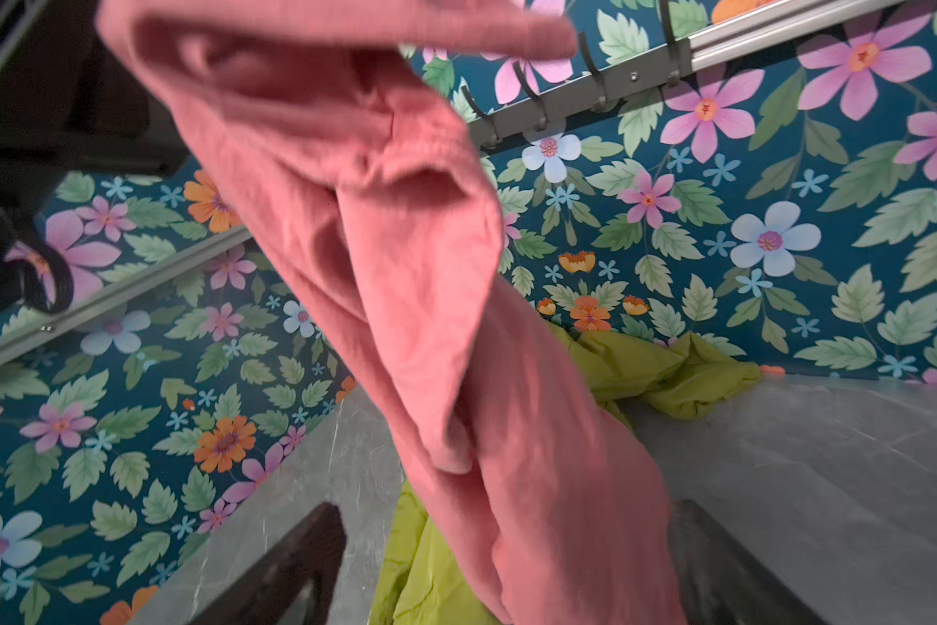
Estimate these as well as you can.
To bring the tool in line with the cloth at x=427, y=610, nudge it left.
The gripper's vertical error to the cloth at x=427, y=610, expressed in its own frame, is 9.6 in down.
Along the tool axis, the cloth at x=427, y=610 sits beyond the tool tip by 3.8 in.
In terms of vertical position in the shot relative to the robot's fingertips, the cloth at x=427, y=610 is further down.
